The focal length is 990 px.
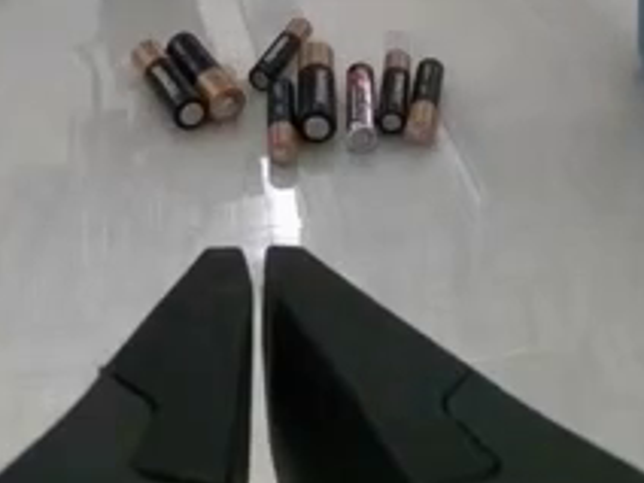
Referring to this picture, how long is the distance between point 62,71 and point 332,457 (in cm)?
34.0

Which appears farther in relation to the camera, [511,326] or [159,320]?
[511,326]

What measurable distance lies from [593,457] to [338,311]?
1.08 inches

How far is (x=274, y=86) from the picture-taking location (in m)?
0.368

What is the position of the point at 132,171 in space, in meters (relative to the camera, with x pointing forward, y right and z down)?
(0.342, -0.068, -0.025)

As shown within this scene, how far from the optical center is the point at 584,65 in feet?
1.299

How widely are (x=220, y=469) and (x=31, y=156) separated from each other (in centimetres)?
30.7

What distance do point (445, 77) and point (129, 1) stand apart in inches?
5.99

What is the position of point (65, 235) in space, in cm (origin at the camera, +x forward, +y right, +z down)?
(31.8, -8.5, -0.2)

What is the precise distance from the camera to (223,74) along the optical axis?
367 millimetres

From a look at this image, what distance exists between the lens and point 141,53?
379mm

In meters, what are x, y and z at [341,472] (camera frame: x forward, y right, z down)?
(0.080, 0.001, 0.018)

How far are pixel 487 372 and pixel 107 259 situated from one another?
0.119 metres

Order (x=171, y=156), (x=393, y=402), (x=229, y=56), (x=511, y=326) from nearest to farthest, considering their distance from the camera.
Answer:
1. (x=393, y=402)
2. (x=511, y=326)
3. (x=171, y=156)
4. (x=229, y=56)

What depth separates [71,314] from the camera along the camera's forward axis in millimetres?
291

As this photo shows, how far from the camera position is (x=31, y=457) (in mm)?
63

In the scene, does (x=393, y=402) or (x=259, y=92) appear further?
(x=259, y=92)

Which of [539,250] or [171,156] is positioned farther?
[171,156]

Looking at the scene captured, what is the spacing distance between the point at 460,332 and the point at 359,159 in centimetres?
8.4

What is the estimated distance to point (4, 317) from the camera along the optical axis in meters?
0.289

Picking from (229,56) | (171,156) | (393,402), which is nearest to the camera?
(393,402)

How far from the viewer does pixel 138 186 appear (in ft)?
1.105

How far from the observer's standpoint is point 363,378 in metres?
0.077
